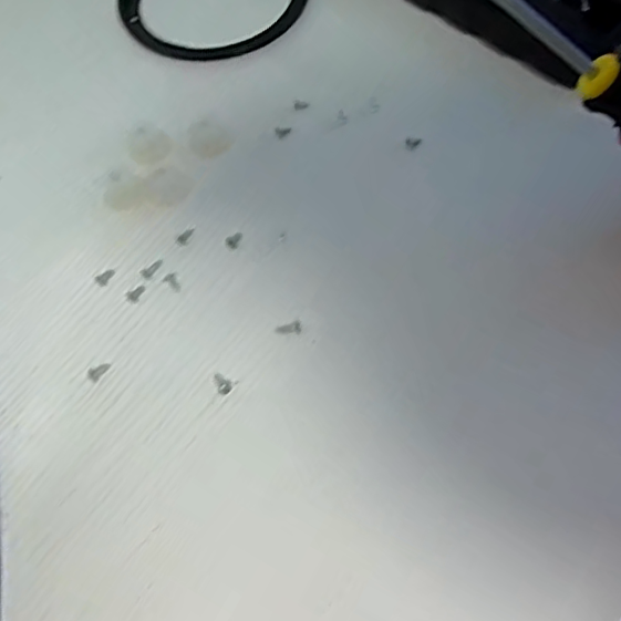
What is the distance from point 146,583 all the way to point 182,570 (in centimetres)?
1.5

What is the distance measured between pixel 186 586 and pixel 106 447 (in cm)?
7.3

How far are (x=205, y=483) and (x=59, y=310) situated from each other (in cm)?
12.5

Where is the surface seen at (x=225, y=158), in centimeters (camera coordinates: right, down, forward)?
(-4.9, -8.9, 37.1)

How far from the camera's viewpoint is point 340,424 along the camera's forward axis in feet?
1.00

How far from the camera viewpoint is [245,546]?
0.28 metres

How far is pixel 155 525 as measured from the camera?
11.05 inches

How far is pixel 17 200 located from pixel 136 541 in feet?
0.70

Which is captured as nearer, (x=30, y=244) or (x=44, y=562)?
(x=44, y=562)

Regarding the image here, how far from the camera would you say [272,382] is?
0.30m

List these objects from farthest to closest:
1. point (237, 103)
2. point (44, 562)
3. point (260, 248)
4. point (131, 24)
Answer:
point (131, 24), point (237, 103), point (260, 248), point (44, 562)

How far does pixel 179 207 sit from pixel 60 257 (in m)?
0.07

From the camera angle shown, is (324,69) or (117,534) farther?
(324,69)

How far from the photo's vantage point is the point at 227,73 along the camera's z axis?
411 mm

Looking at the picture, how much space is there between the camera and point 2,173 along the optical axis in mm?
391

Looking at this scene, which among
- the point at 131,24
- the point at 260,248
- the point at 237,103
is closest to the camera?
the point at 260,248

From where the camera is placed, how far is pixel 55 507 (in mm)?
287

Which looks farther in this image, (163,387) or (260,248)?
(260,248)

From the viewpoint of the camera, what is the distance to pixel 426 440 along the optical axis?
0.31 meters

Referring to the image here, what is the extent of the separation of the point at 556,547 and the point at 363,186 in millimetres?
218

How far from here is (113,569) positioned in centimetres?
27.3

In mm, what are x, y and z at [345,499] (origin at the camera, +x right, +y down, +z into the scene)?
(18, 91, 294)

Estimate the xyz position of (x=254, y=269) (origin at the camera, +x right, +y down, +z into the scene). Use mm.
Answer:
(-29, -22, 337)
